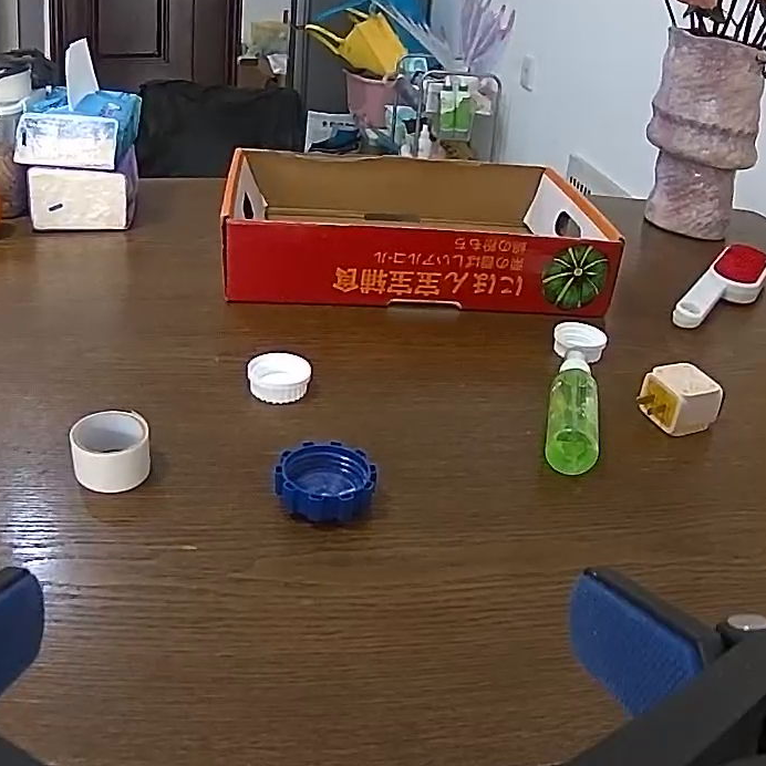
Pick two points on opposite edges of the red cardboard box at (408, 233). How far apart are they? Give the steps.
Real span ≈ 32.5 cm
Endpoints: (219, 226), (623, 243)
Span in pixels = √((623 - 219)² + (243 - 226)²) = 404 px
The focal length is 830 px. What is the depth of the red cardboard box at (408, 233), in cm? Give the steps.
Depth = focal length · real span / span in pixels = 830 · 32.5 / 404 = 66.8 cm
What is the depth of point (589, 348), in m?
0.59
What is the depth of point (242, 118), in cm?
202.3
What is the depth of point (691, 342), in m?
0.64
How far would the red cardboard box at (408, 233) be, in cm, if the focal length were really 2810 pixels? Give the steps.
Depth = focal length · real span / span in pixels = 2810 · 32.5 / 404 = 226.1 cm
